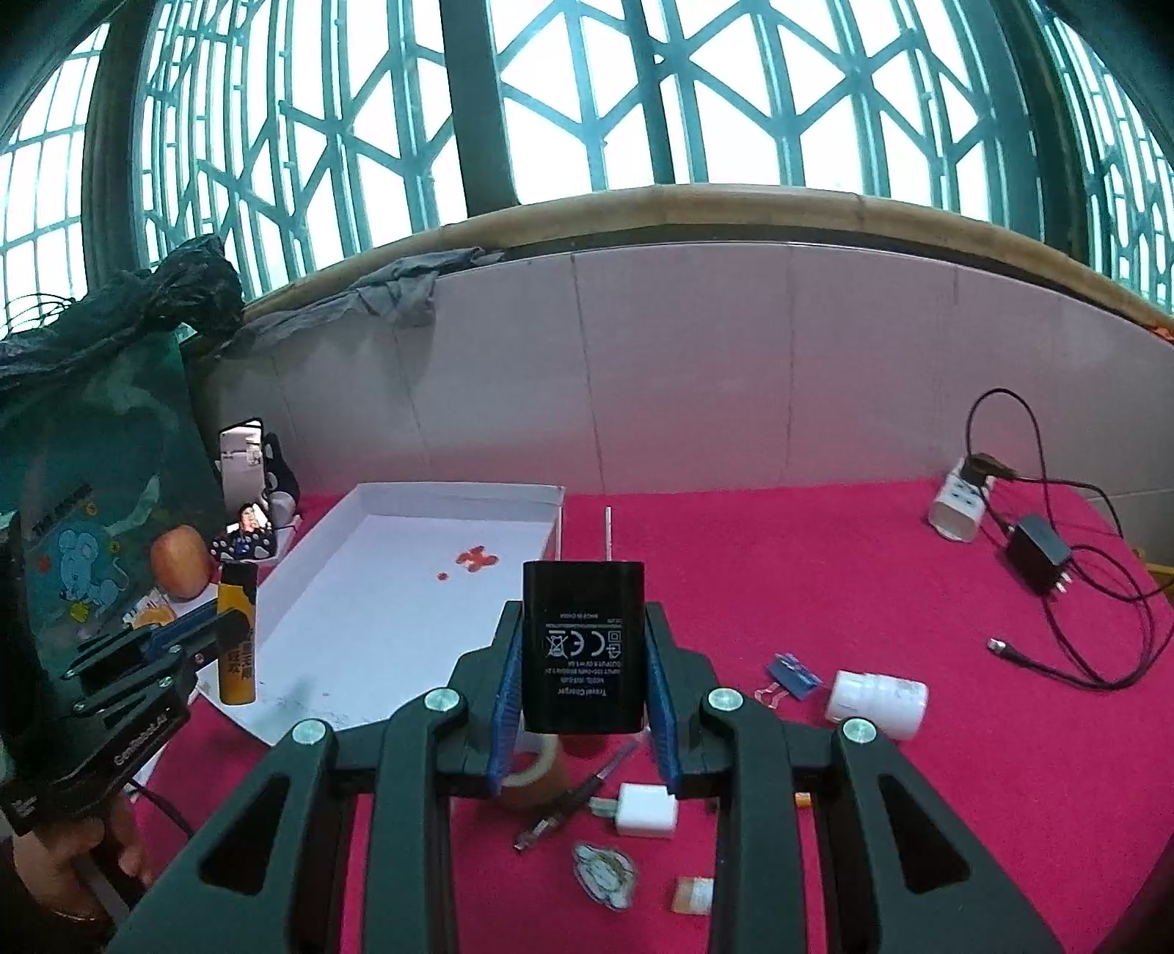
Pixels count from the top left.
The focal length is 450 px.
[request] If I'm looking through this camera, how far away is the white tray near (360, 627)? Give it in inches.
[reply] About 13.5 inches from the camera.
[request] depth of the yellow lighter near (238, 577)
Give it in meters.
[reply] That's 0.180 meters.
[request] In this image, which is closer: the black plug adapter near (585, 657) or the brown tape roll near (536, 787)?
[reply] Going with the black plug adapter.
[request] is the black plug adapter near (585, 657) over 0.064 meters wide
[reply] no
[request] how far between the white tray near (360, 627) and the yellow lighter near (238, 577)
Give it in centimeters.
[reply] roughly 17.8 centimeters
